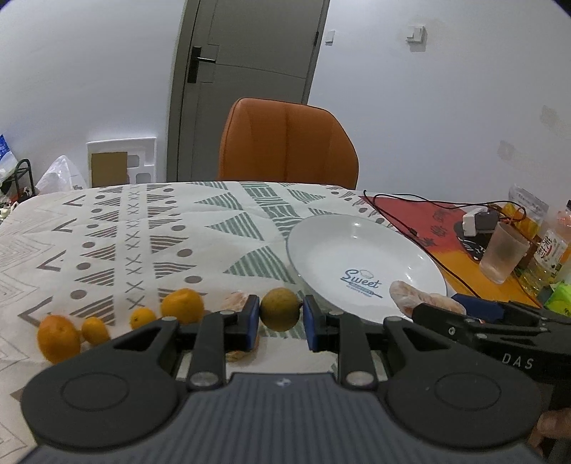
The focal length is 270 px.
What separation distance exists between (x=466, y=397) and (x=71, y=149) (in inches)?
72.86

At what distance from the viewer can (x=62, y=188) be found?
3.533ft

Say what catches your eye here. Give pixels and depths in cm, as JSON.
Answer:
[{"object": "red-orange mat", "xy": [428, 221], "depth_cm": 56.4}, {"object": "plastic cup", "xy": [503, 253], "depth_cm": 36.8}, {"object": "orange chair", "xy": [286, 143], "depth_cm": 78.3}, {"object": "round yellow-green fruit", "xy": [280, 309], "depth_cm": 13.1}]

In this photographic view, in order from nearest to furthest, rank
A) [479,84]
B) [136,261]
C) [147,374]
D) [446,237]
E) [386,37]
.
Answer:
[147,374] < [136,261] < [446,237] < [479,84] < [386,37]

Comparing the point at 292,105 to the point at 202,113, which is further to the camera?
the point at 202,113

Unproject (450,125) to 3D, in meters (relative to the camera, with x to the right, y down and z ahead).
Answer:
(0.610, -0.409, 0.757)

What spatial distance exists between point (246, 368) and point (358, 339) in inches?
5.75

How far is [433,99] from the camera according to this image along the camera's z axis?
2.624 feet

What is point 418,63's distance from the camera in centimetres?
81.3

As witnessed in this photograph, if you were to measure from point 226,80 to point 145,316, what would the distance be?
1.565 metres

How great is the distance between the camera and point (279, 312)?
13.1 centimetres

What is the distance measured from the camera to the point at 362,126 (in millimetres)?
1202

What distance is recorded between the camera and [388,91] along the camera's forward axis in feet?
3.308

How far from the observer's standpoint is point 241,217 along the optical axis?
387 mm

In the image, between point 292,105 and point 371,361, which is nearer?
point 371,361

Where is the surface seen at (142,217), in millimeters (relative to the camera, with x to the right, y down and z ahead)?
(-203, -30, 346)

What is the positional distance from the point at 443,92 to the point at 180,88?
1.358 metres

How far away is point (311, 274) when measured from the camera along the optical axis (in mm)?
296
